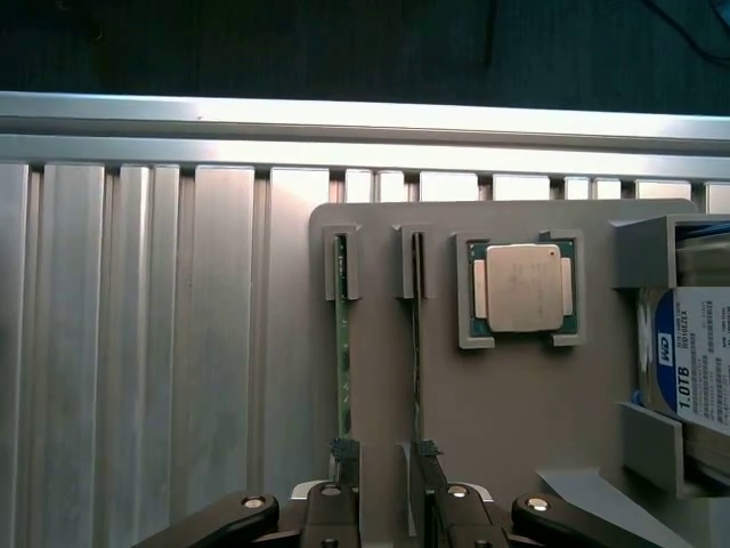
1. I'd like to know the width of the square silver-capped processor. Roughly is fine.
4 cm
